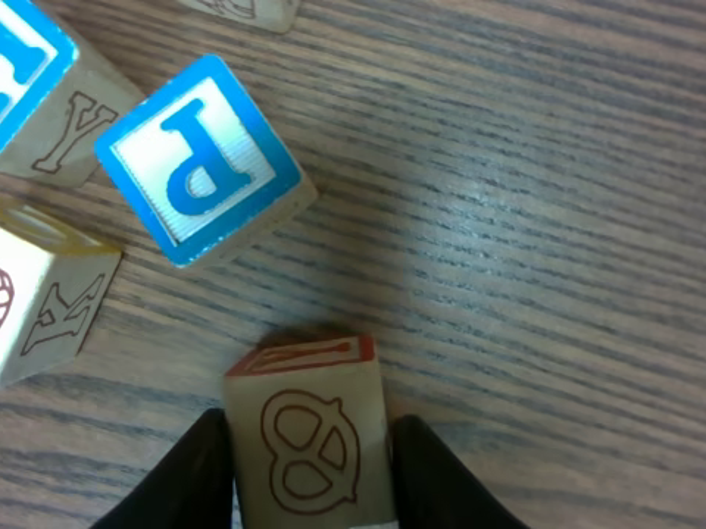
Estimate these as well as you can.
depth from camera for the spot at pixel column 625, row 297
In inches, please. 4.5 inches.
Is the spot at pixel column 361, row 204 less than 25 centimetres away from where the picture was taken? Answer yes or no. yes
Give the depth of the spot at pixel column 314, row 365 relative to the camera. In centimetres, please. 8.9 centimetres or so.
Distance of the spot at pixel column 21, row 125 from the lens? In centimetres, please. The depth is 8.6 centimetres.
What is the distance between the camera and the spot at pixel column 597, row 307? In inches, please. 4.5 inches or so.
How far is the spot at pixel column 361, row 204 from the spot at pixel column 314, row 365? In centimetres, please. Roughly 4.4 centimetres in a straight line.
